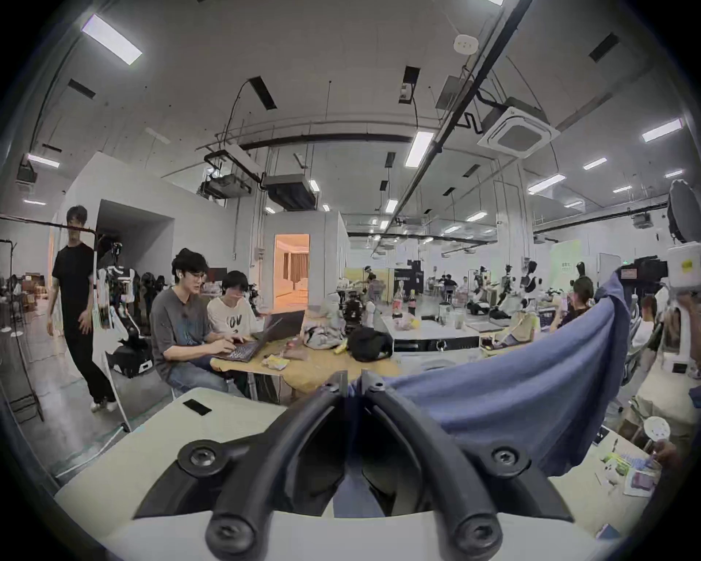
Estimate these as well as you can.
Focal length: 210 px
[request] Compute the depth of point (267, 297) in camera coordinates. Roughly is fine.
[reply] Roughly 5.8 meters from the viewpoint.
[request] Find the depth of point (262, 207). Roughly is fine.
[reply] Depth: 5.7 meters.
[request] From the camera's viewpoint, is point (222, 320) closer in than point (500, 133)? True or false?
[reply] true
